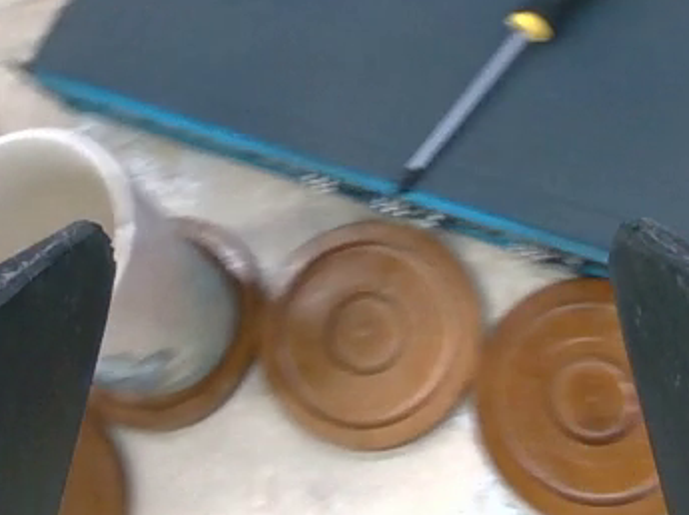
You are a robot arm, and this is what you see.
the coaster near (374, 322) measured width (cm): 10.1
measured depth of the yellow-and-black screwdriver near (538, 18) (cm): 40.7
